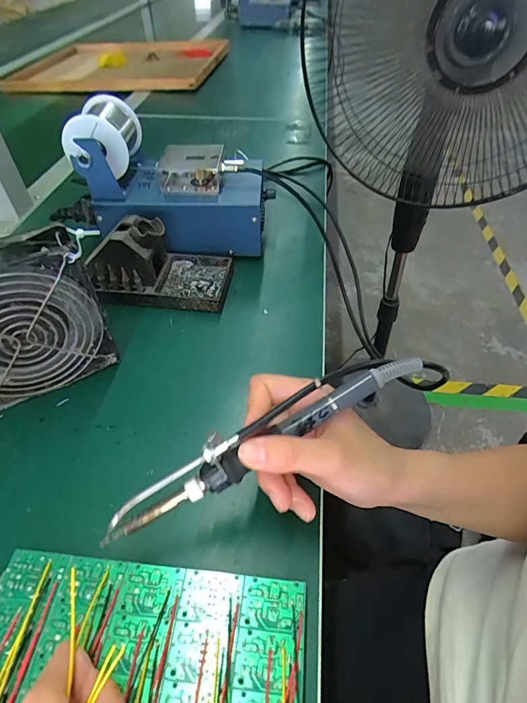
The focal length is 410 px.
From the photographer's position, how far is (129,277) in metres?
0.406

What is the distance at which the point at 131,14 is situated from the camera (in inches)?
82.17

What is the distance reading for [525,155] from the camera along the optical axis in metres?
0.610

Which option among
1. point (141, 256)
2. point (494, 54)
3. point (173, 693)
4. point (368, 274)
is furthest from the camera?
point (368, 274)

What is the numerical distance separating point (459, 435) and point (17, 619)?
3.841 feet

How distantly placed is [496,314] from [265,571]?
1.591 metres

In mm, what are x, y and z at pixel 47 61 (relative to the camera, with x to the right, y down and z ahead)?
(-683, -915, 1294)

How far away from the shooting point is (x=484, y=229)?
2.003m

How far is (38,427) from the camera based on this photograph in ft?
1.068

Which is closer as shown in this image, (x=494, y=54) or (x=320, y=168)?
(x=494, y=54)

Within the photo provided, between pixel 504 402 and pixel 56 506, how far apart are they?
1.323 metres

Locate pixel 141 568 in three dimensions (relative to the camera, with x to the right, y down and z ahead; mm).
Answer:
(-72, 128, 242)

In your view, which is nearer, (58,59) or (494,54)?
(494,54)

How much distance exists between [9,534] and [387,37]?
56.6 cm

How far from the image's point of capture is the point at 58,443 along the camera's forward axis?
314 millimetres

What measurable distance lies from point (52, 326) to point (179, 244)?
190 mm

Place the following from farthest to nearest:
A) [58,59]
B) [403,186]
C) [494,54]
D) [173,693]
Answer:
[58,59]
[403,186]
[494,54]
[173,693]

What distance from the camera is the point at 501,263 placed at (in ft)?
5.759

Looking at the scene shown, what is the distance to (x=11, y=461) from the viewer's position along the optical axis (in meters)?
0.305

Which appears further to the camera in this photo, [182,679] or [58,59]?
[58,59]

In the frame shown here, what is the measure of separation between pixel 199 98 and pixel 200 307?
0.801 meters

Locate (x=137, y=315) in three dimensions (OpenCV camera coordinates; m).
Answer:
(-0.126, -0.036, 0.412)

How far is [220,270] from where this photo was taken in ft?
1.484
